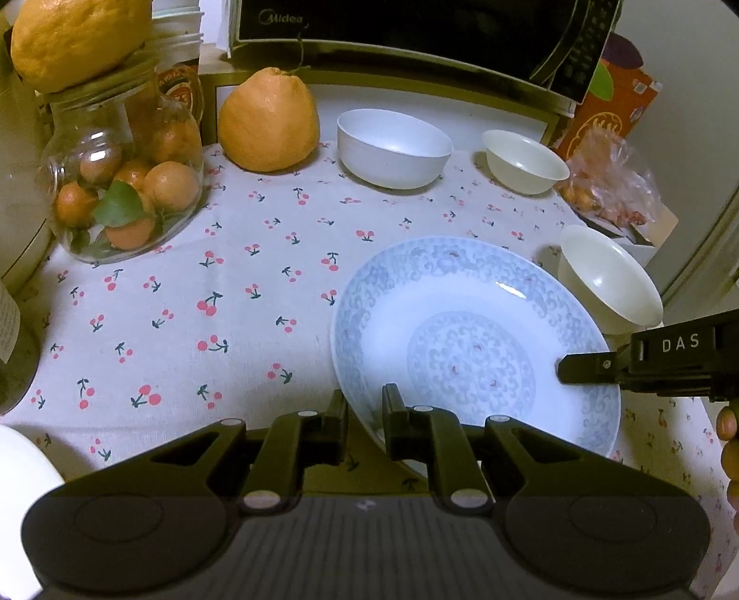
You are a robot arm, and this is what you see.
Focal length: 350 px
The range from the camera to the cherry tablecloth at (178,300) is 19 cm.
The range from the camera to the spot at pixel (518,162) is 39 cm.
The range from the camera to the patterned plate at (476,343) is 20 cm.
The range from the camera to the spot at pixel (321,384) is 17 cm.
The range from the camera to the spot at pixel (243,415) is 15 cm.
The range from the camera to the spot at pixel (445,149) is 30 cm.
